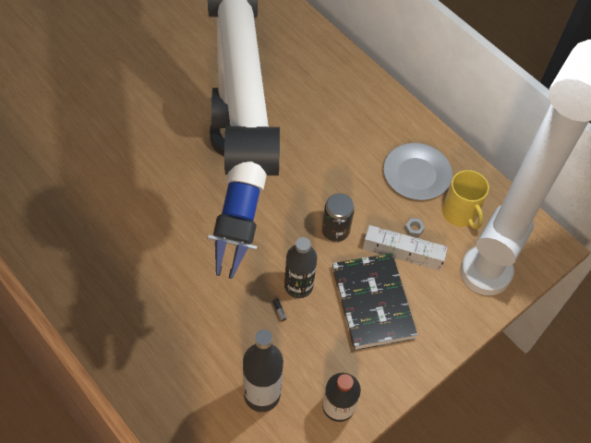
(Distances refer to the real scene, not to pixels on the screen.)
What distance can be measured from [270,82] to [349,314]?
2.240 ft

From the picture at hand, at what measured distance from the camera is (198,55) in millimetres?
2173

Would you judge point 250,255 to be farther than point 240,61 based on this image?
Yes

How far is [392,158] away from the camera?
2.016 m

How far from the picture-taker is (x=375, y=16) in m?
2.183

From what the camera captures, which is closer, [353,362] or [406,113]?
[353,362]

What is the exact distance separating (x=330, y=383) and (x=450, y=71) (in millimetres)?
879

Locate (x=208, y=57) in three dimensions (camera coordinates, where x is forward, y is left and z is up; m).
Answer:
(2.171, 0.228, 0.429)

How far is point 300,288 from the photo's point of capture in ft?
5.854

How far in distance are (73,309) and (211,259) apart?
316 mm

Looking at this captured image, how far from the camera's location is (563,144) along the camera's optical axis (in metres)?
1.399

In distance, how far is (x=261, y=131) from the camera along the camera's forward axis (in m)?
1.552

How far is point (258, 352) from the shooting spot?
148.2 cm

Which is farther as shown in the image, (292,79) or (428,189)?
(292,79)

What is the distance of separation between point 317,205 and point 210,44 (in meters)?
0.565

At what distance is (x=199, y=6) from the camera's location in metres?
2.262

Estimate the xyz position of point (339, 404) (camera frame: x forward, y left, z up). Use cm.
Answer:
(160.5, -8.5, -35.4)

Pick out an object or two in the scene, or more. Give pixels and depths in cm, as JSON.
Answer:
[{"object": "jar", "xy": [338, 217], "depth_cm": 181.1}, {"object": "nut", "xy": [415, 223], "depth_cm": 192.8}]
